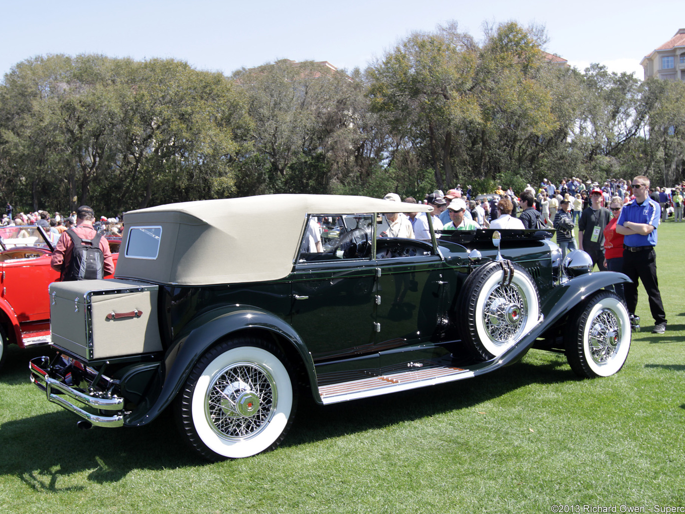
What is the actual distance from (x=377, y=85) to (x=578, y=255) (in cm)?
3131

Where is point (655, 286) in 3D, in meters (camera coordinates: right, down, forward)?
(4.10, 0.39, 7.24)

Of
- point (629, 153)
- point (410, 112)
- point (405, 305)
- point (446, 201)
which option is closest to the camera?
point (405, 305)

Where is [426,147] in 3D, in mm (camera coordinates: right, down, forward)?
(6008, -7870, 39402)

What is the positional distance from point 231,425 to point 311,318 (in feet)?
3.18

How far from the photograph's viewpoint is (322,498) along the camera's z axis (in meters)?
3.27

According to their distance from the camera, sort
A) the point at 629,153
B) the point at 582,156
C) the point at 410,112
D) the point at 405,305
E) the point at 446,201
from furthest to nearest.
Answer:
the point at 629,153, the point at 582,156, the point at 410,112, the point at 446,201, the point at 405,305

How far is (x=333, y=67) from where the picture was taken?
52.6m

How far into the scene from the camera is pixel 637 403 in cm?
467

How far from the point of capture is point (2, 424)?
460 cm

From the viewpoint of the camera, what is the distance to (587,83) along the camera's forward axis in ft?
172

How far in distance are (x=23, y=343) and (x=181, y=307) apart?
338cm

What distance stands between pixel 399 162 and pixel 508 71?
34.1ft

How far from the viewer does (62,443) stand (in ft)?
13.7

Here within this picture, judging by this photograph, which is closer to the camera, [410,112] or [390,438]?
[390,438]

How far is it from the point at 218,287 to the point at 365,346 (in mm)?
1344

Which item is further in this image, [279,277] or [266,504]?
[279,277]

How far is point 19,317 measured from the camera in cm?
620

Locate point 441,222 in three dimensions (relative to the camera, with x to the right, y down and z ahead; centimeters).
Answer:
(151, -53, 839)

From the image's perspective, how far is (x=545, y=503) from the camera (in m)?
3.14

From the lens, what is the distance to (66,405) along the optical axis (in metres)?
3.70

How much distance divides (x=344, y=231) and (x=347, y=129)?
39534 millimetres

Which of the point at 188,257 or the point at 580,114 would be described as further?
the point at 580,114
